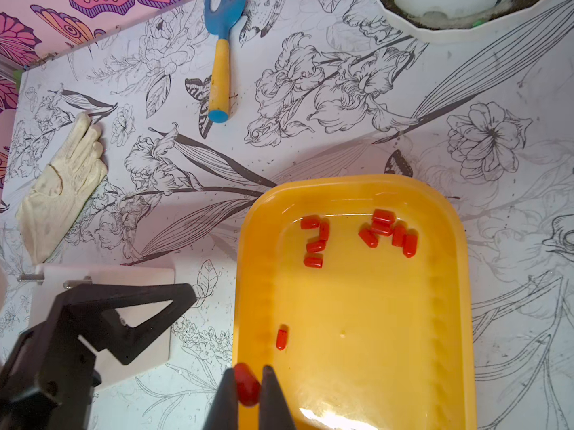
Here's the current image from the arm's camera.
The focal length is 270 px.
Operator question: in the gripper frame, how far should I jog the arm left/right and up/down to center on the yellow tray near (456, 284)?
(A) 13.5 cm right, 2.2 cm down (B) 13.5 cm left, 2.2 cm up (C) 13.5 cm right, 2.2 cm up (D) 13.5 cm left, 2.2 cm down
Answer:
A
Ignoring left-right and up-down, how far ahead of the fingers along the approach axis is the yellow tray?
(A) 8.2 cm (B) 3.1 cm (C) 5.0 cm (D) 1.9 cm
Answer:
A
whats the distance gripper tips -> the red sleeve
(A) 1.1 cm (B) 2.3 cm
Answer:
A
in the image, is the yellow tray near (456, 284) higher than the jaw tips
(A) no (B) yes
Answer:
B
